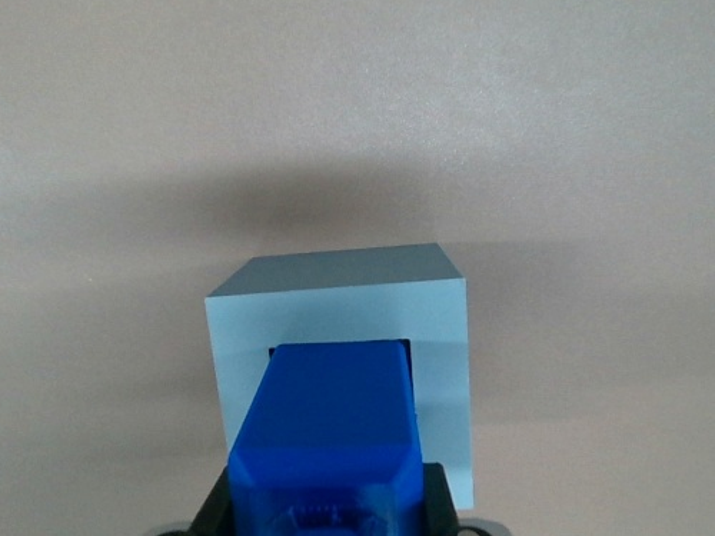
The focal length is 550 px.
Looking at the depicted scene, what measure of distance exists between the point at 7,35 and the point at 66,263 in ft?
0.347

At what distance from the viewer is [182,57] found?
25.4cm

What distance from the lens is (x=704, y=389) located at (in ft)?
0.909

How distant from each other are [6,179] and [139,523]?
0.192 m

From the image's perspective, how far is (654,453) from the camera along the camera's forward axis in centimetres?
28.4

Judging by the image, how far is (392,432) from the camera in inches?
5.24

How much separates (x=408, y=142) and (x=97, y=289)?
16.8 cm

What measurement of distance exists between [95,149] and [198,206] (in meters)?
0.054

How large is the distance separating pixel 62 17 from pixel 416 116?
0.542 feet

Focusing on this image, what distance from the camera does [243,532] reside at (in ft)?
0.414

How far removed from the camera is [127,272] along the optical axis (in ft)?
0.896

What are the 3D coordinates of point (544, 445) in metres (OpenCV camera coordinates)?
(0.099, 0.094, 0.285)

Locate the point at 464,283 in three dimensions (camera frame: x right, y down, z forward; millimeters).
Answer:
(36, 5, 187)

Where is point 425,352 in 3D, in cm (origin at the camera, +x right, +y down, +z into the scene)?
(2.4, 3.0, 19.3)

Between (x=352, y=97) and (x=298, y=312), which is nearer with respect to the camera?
(x=298, y=312)

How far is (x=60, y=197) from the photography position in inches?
10.52

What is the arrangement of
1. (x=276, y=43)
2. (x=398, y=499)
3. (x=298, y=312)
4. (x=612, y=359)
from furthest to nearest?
1. (x=612, y=359)
2. (x=276, y=43)
3. (x=298, y=312)
4. (x=398, y=499)

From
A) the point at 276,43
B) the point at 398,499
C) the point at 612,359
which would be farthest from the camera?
the point at 612,359

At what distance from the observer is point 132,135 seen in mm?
261

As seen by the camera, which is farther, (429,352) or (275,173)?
(275,173)

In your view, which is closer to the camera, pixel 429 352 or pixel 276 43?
pixel 429 352

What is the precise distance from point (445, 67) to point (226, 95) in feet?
0.330

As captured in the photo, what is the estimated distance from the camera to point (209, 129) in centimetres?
26.0
